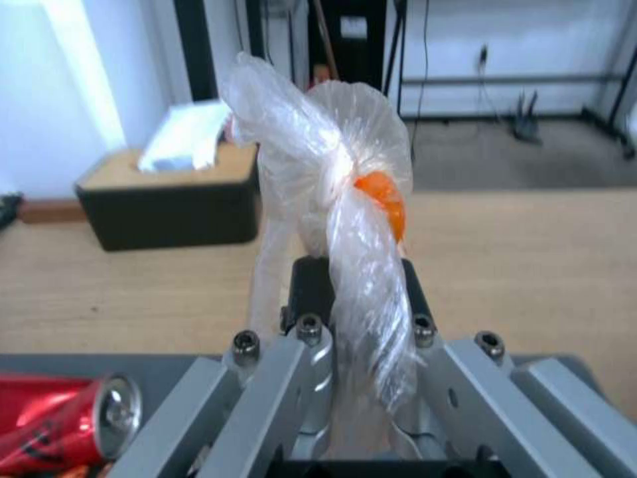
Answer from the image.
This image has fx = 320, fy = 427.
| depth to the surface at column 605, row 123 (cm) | 245.3 |
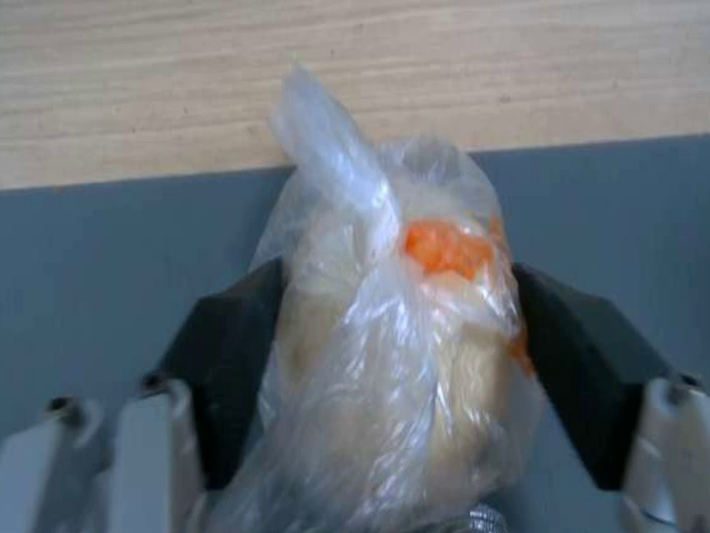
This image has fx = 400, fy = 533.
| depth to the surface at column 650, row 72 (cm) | 21.7 |
